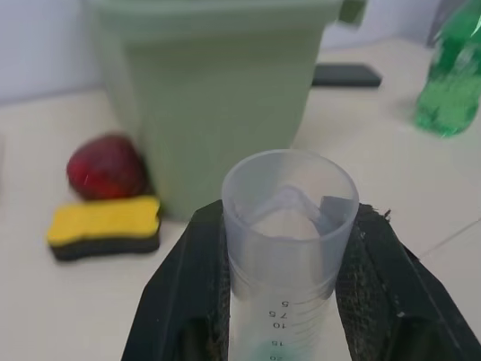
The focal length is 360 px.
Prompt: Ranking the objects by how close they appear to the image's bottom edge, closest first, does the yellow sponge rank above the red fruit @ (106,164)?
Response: yes

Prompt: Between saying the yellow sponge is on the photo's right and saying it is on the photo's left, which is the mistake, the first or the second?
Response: the first

